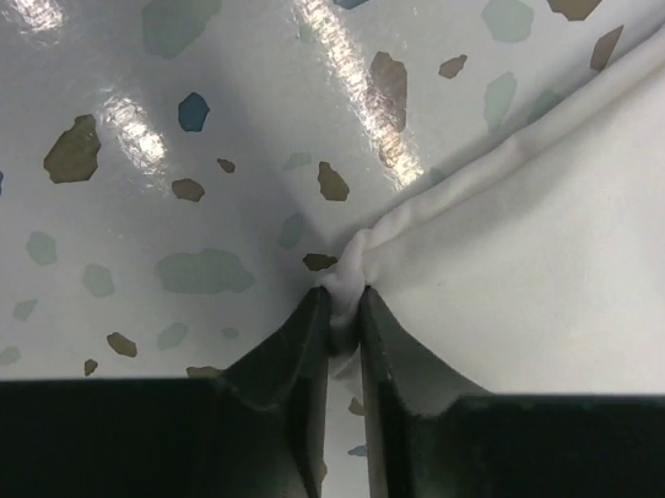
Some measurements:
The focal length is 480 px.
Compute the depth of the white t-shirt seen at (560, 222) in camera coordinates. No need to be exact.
145 mm
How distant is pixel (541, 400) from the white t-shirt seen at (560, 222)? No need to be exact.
126 mm
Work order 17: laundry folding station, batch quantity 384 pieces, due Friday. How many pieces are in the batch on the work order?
384 pieces
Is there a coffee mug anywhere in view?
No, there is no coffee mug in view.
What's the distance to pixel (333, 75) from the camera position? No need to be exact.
126 mm
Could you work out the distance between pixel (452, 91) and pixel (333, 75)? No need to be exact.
34 mm
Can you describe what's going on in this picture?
Two dark gripper fingers at the bottom are pinching the corner of a white cloth. The cloth lies on a shiny, pale surface speckled with brown, grey-green and blue patches, with bright light reflecting off it.
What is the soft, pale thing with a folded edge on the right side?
It looks like a piece of white fabric, possibly a garment.
